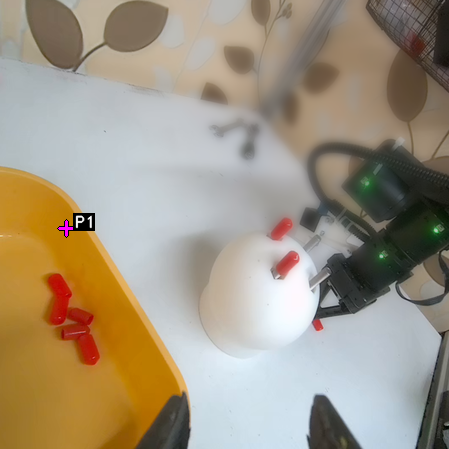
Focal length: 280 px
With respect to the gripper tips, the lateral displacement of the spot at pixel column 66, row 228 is 0.16 m left.
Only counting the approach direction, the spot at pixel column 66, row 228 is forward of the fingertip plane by 0.16 m.
